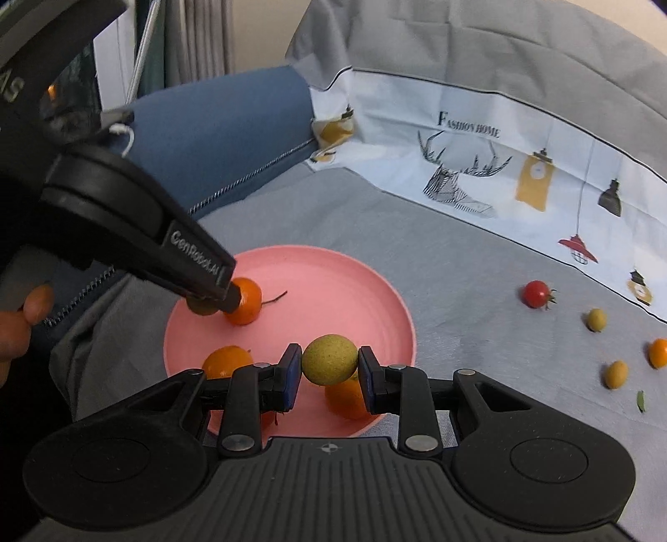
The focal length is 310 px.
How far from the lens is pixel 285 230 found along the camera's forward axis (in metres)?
0.36

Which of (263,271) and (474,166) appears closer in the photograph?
(263,271)

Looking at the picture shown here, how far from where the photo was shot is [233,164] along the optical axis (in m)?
0.38

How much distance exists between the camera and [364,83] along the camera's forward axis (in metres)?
0.50

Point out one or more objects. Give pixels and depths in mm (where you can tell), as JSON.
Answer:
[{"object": "yellow-green fruit", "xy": [329, 360], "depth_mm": 130}, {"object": "stemmed orange", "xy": [246, 307]}]

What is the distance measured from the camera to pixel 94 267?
0.770ft

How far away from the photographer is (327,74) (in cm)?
49.2

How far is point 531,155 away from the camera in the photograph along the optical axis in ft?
1.44

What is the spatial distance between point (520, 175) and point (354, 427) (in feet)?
1.68

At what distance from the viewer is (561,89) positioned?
13.96 inches

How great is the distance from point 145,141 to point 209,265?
0.816ft

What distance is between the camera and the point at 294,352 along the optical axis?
12.7 cm

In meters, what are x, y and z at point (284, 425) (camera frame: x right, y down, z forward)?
(-0.032, 0.101, 0.198)

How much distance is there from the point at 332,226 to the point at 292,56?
459 millimetres

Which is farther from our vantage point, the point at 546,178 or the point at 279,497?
the point at 546,178

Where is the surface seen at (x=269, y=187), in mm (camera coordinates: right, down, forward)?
(-89, -133, 434)

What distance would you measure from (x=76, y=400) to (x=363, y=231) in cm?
36.1

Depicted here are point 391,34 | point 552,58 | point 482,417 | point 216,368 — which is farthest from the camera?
point 391,34
